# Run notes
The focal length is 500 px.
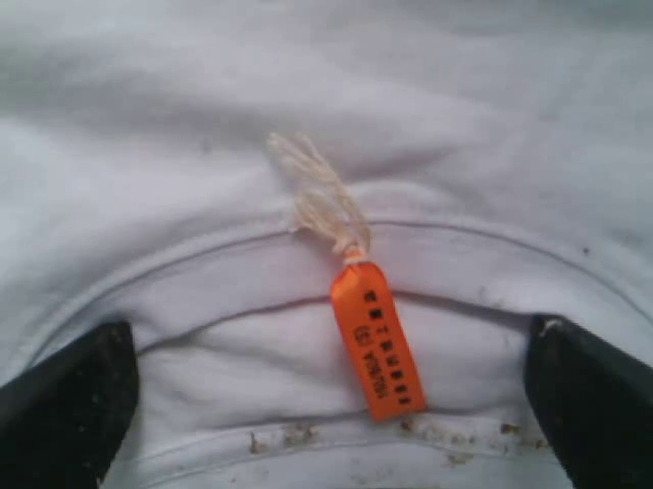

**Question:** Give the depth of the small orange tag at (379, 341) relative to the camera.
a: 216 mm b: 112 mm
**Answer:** b

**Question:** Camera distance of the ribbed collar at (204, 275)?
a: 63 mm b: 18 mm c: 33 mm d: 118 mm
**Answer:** d

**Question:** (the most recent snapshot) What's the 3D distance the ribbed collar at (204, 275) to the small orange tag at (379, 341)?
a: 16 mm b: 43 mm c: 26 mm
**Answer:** b

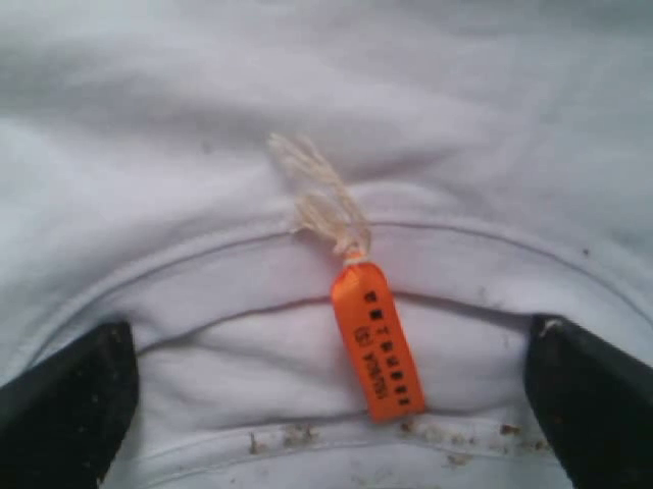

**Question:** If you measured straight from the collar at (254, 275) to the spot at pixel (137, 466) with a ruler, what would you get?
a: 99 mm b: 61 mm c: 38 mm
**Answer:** b

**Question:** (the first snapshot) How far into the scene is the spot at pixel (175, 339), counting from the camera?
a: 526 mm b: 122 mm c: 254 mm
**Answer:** b

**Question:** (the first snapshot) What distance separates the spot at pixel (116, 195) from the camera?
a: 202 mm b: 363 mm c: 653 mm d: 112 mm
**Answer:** d

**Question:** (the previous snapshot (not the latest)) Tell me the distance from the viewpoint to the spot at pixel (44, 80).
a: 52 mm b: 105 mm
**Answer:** b

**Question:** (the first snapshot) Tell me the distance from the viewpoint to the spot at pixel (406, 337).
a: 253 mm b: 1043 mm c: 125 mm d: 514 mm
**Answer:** c

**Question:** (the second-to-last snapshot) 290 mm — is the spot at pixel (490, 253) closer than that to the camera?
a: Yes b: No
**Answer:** a

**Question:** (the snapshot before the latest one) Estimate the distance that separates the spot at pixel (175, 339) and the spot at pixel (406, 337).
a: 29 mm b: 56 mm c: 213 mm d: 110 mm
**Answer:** b

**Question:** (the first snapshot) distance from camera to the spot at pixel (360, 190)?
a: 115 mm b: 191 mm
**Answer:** a

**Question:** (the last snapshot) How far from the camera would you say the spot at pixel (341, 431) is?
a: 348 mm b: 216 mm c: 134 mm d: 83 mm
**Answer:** c

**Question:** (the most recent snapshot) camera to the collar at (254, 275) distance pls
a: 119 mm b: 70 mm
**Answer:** a

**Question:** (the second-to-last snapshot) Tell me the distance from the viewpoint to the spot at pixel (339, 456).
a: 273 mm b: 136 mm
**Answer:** b

